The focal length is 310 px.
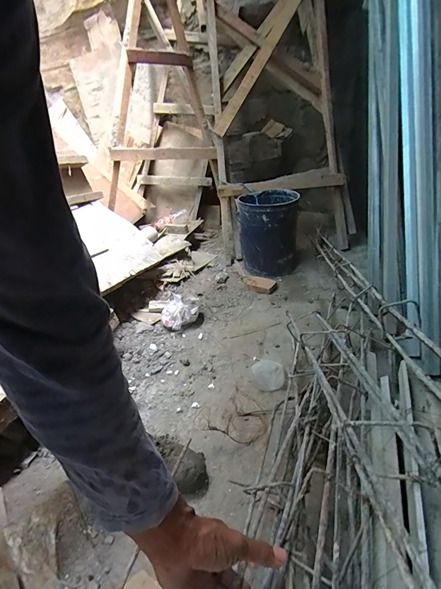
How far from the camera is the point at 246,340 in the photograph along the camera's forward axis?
1.171 m

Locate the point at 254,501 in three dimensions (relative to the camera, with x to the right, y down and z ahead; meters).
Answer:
(0.070, 0.423, 0.639)

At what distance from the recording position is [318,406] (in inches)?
30.89

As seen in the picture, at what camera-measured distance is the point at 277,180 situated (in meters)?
2.026

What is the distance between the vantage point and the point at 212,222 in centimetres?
258.2

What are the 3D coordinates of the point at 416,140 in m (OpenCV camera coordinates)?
(0.630, -0.496, 1.006)

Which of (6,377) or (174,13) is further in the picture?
(174,13)

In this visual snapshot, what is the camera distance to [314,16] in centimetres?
212.9

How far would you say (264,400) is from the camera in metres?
0.888

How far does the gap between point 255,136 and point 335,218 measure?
0.988 m

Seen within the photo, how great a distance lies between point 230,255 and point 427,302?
119.0cm

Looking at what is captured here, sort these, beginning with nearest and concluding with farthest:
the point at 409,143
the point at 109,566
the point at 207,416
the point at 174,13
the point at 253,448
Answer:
the point at 109,566 < the point at 253,448 < the point at 207,416 < the point at 409,143 < the point at 174,13

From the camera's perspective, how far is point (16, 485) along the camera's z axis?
2.337 ft

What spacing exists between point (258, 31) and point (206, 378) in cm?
213.5

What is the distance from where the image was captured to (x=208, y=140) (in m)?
1.953

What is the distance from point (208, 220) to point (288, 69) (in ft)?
3.823

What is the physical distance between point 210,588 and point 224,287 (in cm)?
123.6

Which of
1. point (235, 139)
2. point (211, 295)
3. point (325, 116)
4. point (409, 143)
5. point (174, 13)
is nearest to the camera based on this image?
point (409, 143)

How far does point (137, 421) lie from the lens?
319 mm

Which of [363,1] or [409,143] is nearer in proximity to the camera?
[409,143]

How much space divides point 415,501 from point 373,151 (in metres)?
1.438

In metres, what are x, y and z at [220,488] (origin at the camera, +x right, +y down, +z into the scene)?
(-0.001, 0.423, 0.681)
